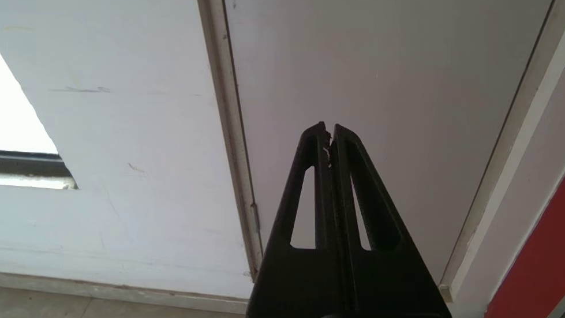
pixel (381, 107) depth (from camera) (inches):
27.6
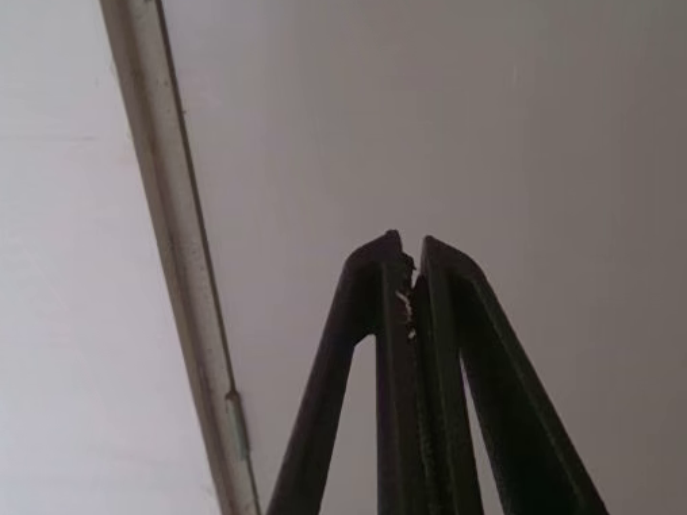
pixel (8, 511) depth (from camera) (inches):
40.9
